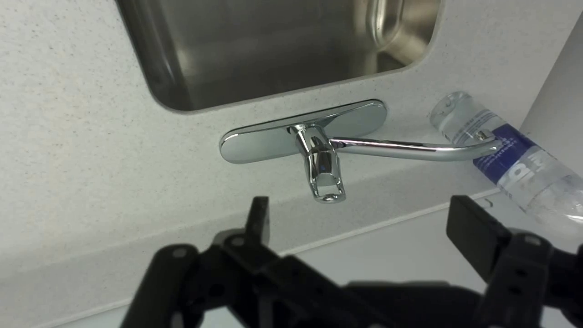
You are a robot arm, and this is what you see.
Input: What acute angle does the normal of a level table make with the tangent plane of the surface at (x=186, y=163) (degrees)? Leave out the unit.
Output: 90
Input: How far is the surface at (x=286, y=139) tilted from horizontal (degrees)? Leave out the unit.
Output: 6
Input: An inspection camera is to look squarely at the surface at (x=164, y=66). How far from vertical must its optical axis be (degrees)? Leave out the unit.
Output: 74
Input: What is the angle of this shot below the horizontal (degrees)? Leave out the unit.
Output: 45
